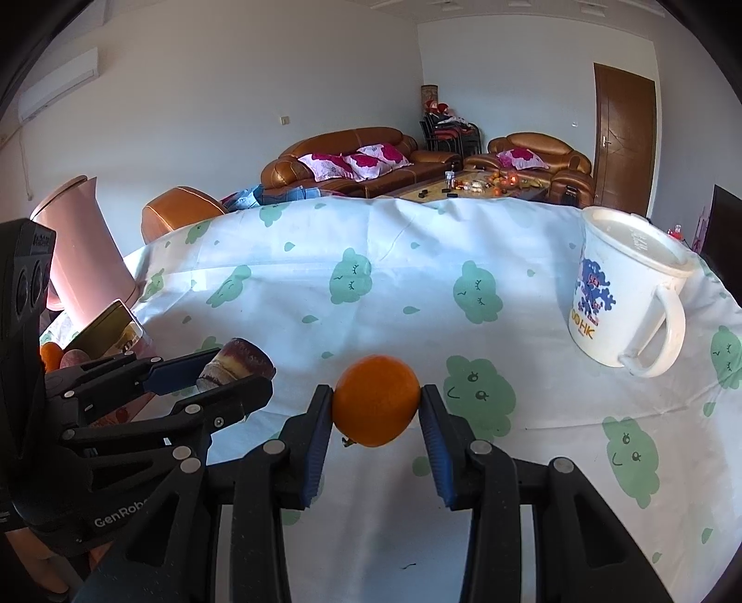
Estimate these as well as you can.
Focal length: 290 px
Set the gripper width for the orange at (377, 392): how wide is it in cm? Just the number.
3.4

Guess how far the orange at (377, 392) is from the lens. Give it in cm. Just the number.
10.8

